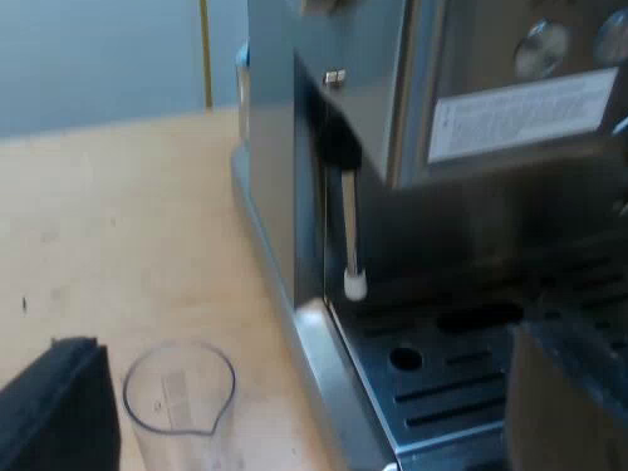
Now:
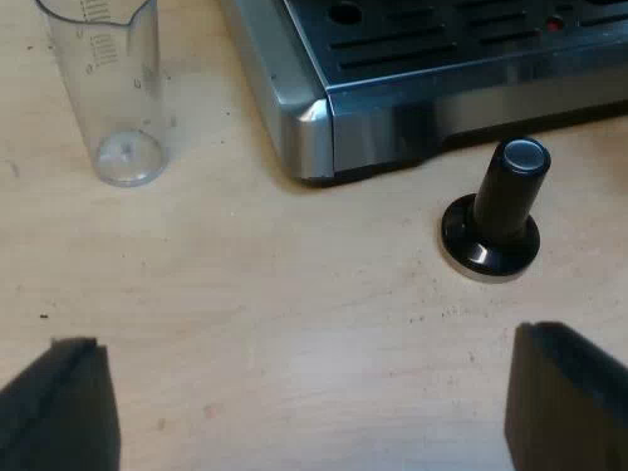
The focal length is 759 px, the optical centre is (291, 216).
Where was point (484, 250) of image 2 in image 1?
out of view
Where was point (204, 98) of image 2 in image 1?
[269, 432]
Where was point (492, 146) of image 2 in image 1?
out of view
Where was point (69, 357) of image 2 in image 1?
on the gripper
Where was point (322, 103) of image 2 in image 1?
[392, 468]
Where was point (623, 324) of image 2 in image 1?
out of view
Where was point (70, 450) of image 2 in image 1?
on the gripper
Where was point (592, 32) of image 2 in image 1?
out of view
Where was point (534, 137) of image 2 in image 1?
hidden
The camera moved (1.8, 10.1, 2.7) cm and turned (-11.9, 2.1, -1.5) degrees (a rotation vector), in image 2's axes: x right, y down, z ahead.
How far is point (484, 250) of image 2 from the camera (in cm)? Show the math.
In image 1: out of view, so can't triangulate
Estimated depth: about 37.4 cm
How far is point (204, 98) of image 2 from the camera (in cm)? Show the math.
In image 1: (269, 432)
Lens distortion: small
Corrected for the turn = (269, 432) rotated by (11.9, -2.1, 1.5) degrees = (239, 268)
Shift in y = 268 - 98 = 170 px
Pixels from centre = 268 - 216 = 52 px
Depth = (focal length * move down - pixels from centre * move ahead) / shift = (759 * 10.1 - 52 * 2.7) / 170 = (7665.9 - 140.4) / 170 = 7525.5 / 170 = 44.3 cm
